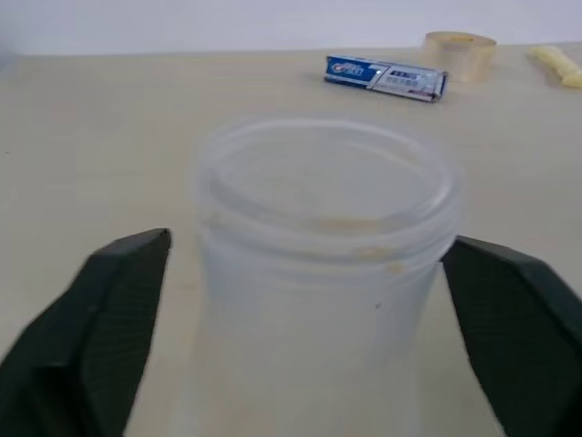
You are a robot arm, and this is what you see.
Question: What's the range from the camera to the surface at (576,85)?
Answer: 503 millimetres

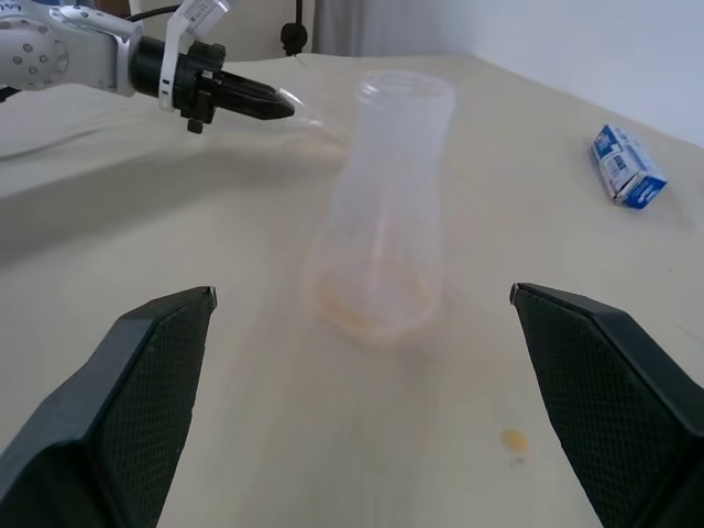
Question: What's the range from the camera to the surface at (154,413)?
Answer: 69 millimetres

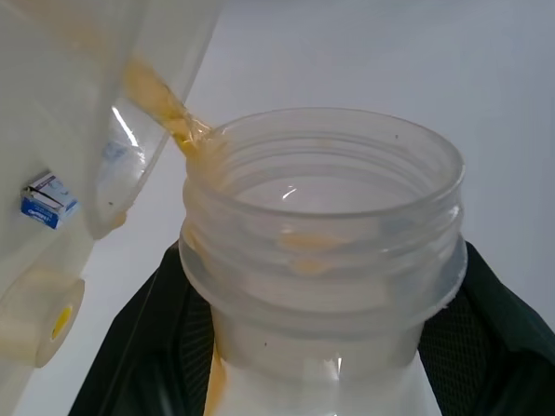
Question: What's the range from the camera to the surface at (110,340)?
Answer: 62 millimetres

